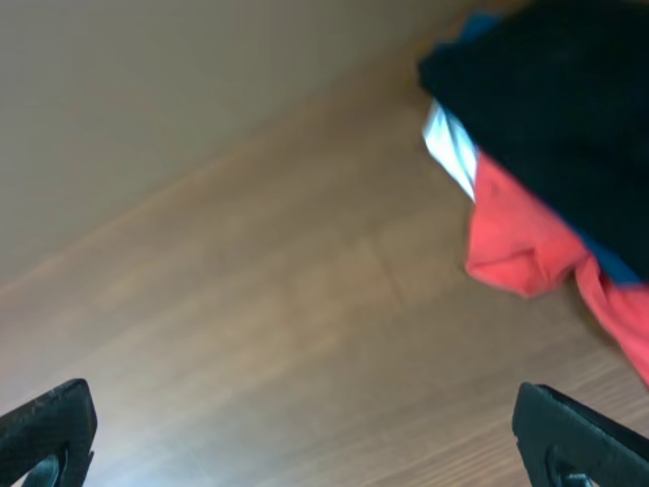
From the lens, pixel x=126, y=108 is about 55.5 centimetres away.
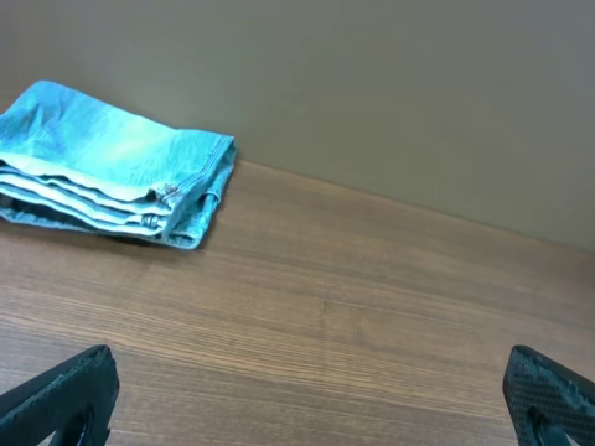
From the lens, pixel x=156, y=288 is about 34.4 centimetres away.
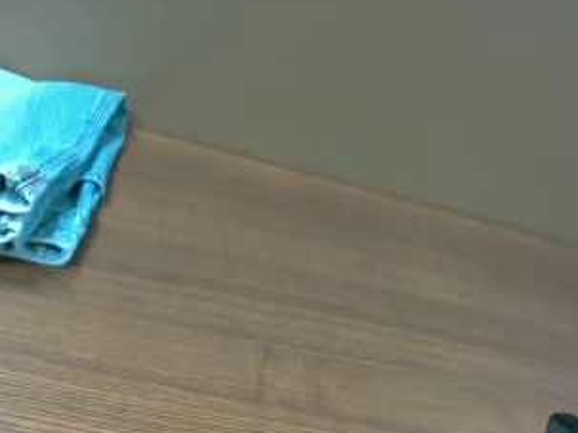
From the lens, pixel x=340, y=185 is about 63.6 centimetres away.
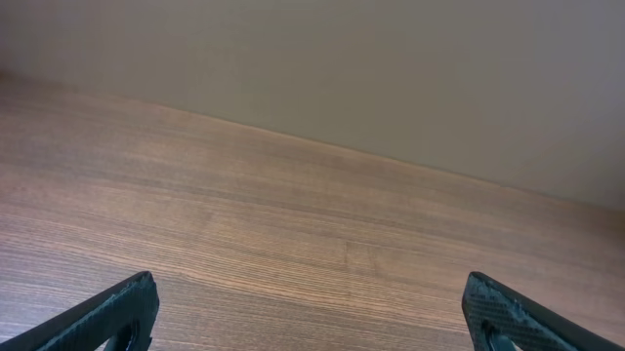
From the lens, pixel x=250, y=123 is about 60.1 centimetres away.
